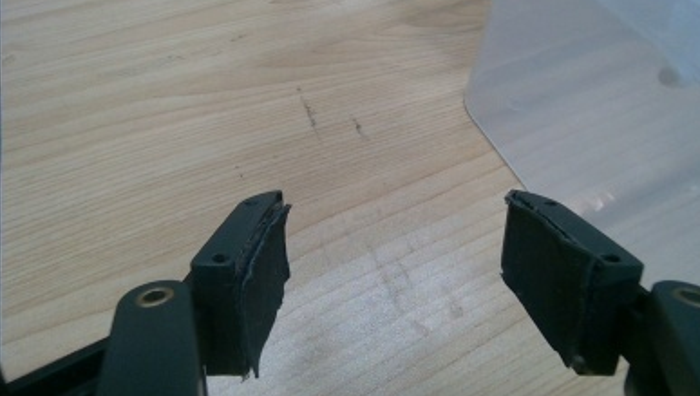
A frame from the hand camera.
<question>Camera-wise, pixel <373, 328> or pixel <319, 208>, which is closer?</question>
<answer>Pixel <373, 328> is the nearer one.</answer>
<question>Which one is deeper in the image, pixel <241, 24> or pixel <20, 194>?</question>
<answer>Looks like pixel <241, 24>.</answer>
<question>What's the distance between pixel <435, 315> and pixel <241, 24>? A rough figure will do.</question>
<answer>I'd say 20 cm.</answer>
<question>How far off is pixel <435, 315> from whoever took this picture? A rough figure will do.</question>
<answer>Its depth is about 15 cm.</answer>
<question>How much distance separates the camera from pixel <453, 264>? A rough figure will do.</question>
<answer>Somewhere near 17 cm.</answer>
<question>How much distance separates the camera from pixel <51, 167>? A rough figure will do.</question>
<answer>I'd say 19 cm.</answer>
